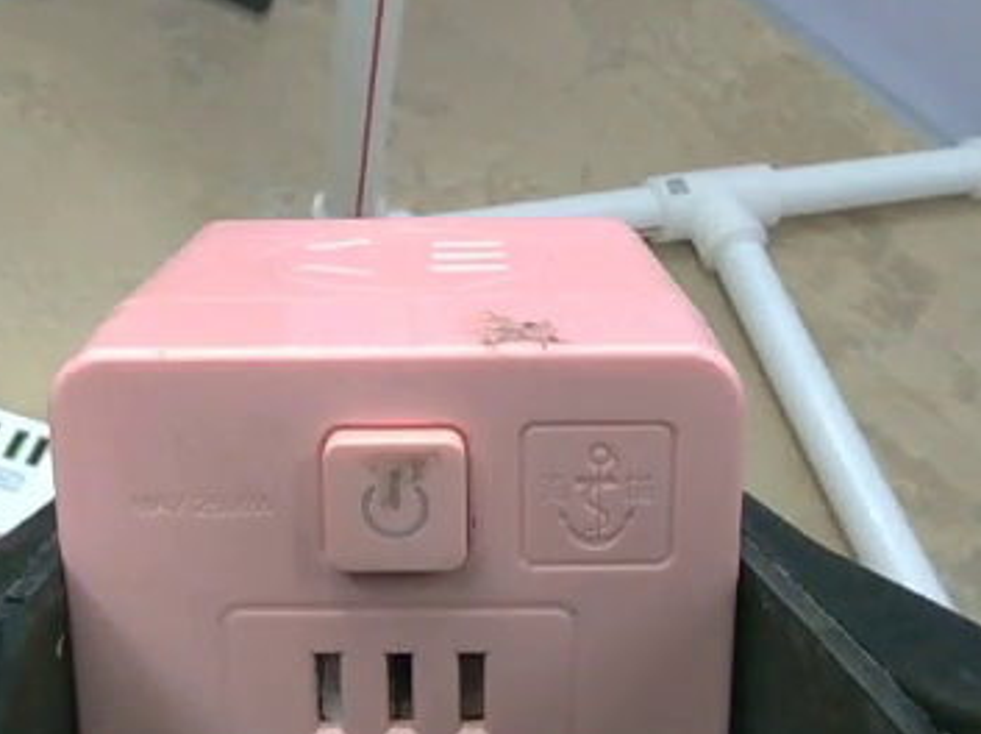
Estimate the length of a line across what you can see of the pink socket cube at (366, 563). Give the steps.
Physical span ~ 5.3 cm
Endpoints: (65, 563), (737, 563)
Span in pixels = 737 - 65 = 672 px
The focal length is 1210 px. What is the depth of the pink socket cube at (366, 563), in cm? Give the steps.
Distance = focal length * physical span / span in pixels = 1210 * 5.3 / 672 = 9.5 cm
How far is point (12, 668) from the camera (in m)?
0.08
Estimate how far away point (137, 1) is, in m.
0.69
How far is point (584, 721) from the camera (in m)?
0.10
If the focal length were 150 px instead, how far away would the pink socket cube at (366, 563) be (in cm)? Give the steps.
Distance = focal length * physical span / span in pixels = 150 * 5.3 / 672 = 1.2 cm
